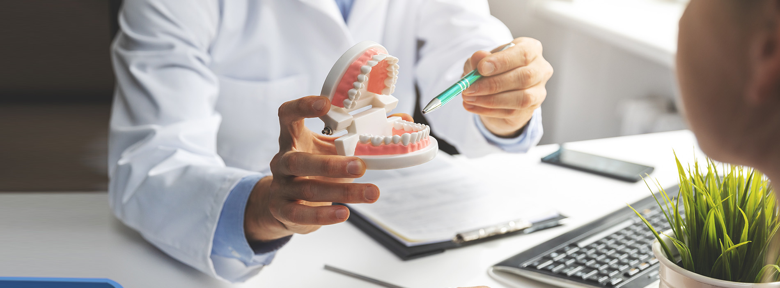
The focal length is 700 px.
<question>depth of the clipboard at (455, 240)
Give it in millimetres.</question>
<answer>Approx. 686 millimetres</answer>
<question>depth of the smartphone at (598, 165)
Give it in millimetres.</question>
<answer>Approx. 906 millimetres</answer>
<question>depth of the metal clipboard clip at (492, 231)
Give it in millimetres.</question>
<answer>Approx. 701 millimetres</answer>
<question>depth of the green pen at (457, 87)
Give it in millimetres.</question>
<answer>Approx. 596 millimetres</answer>
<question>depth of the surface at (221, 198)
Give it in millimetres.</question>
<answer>Approx. 674 millimetres</answer>
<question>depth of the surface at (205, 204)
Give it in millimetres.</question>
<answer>Approx. 685 millimetres</answer>
